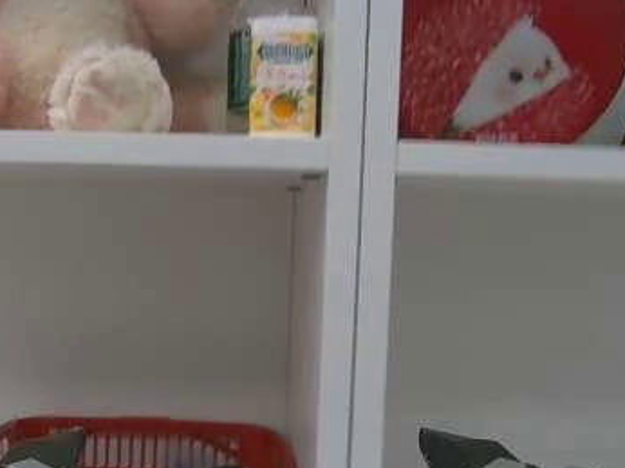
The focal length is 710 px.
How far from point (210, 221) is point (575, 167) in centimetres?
32.2

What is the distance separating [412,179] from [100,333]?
333 mm

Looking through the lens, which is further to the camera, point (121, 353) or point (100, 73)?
point (121, 353)

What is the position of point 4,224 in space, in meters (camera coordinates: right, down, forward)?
(-0.280, -0.009, 0.616)

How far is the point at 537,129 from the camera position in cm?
58.7

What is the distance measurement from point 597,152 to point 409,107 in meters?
0.181

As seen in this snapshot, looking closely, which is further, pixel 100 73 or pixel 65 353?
pixel 65 353

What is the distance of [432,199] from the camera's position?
2.159 ft

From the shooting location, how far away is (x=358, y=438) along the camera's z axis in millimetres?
410

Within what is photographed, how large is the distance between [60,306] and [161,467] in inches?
6.84

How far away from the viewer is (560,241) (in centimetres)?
67.3

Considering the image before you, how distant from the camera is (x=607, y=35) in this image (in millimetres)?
595

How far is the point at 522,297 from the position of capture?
671 millimetres

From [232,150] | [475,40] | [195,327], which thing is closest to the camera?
[232,150]

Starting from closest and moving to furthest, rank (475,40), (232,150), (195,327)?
1. (232,150)
2. (475,40)
3. (195,327)

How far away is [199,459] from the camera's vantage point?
0.624 m

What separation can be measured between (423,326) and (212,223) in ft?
0.706

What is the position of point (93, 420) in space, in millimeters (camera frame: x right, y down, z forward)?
(-199, 169, 614)

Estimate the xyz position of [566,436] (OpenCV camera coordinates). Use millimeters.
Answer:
(233, 188, 677)

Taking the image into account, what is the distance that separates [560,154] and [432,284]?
10.18 inches

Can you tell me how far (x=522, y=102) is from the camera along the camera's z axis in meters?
0.586

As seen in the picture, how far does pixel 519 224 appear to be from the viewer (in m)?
0.669

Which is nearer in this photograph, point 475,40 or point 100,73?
point 100,73
